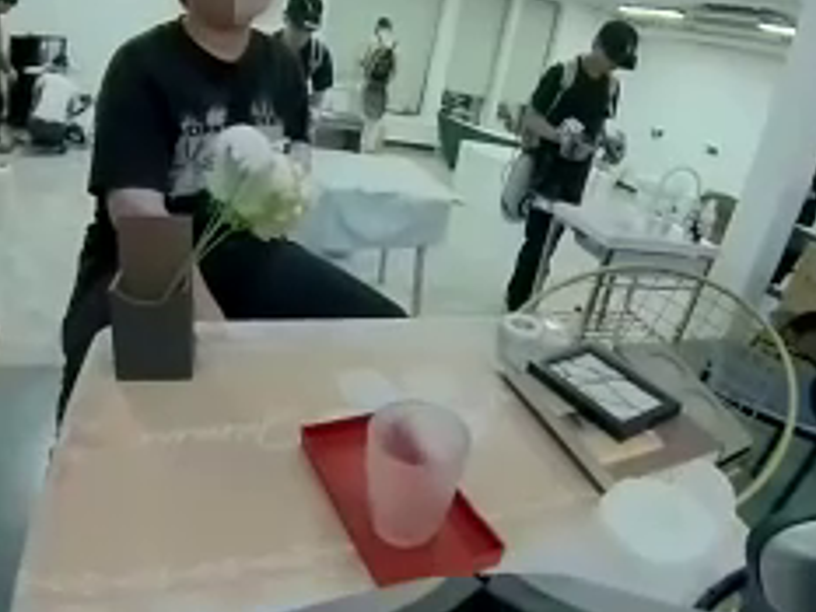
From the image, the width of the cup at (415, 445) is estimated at 6.4 centimetres.
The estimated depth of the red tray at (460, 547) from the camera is 39.9 centimetres.
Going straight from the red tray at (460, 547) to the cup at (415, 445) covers 9.3 centimetres.
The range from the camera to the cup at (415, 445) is 38.7 centimetres.
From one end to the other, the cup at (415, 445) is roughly 10.8 centimetres.
